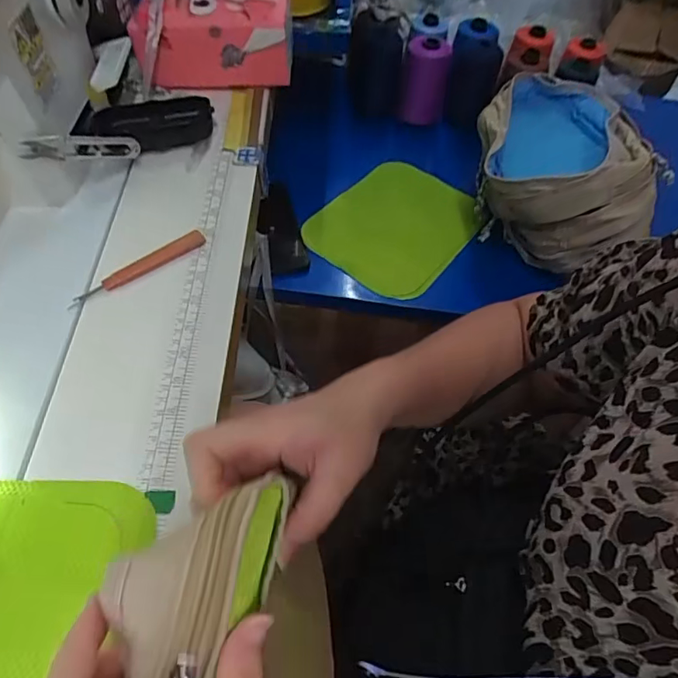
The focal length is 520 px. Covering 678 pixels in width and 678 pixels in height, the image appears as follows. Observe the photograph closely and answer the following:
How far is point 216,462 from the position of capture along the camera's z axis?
0.236 meters

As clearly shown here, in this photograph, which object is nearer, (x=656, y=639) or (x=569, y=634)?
(x=656, y=639)

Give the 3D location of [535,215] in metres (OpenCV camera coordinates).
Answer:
(0.222, -0.139, 0.593)

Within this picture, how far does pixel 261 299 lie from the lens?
649 millimetres

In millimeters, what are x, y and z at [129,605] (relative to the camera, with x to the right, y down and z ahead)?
(-80, 101, 191)

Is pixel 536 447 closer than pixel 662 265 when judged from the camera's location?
No

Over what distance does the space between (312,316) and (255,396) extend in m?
0.134

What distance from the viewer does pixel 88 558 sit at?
1.028 feet

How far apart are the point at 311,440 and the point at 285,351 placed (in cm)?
46.3

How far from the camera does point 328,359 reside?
744 mm

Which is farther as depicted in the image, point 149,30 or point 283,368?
point 283,368

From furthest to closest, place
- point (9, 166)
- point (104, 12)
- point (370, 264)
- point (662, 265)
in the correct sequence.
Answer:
point (370, 264), point (104, 12), point (9, 166), point (662, 265)

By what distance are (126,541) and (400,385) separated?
0.199 metres

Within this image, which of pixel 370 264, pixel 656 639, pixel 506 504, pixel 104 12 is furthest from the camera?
pixel 370 264

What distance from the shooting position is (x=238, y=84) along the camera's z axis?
1.929 ft

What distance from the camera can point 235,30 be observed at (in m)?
0.539

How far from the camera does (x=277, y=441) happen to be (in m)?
0.252

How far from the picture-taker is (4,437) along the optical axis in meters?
0.367

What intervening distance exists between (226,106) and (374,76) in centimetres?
42.7

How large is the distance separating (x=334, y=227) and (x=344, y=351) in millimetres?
173

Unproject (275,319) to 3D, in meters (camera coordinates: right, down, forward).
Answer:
(-0.083, -0.024, 0.676)

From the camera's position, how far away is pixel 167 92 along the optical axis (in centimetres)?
57.7
